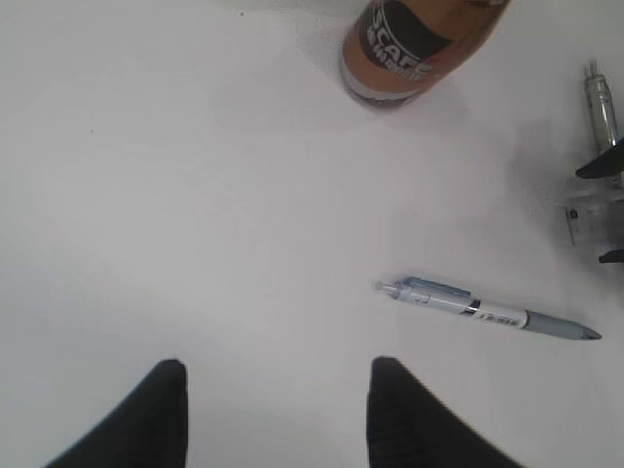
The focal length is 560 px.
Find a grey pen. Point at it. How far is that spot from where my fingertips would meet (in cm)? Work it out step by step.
Where the fingertips would meet: pixel (279, 399), depth ≈ 12.0 cm
Grey pen: pixel (416, 290), depth ≈ 31.3 cm
Ahead = object depth − fingertip depth = 31.3 − 12.0 = 19.3 cm
Right of the fingertips ≈ 8.1 cm
Down from the fingertips ≈ -1.0 cm
Straight-line distance = √(ahead² + right² + down²) = √(19.3² + 8.1² + (-1.0)²) = 21.0 cm
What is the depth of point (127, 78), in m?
0.30
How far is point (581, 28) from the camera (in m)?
0.36
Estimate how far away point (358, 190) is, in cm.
32.0
